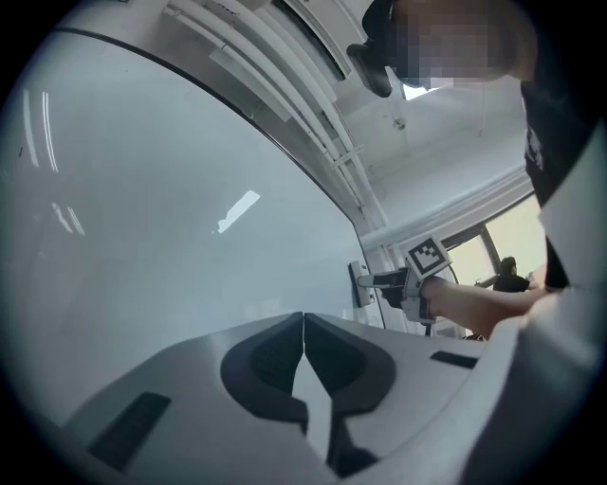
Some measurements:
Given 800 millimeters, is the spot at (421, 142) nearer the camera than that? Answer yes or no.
No

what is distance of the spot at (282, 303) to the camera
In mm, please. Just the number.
139

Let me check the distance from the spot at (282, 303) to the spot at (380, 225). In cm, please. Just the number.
209.5

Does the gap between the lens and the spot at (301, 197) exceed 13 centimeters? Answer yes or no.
Yes

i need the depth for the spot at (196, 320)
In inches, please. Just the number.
2.9

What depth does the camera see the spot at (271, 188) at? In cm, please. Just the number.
20.4

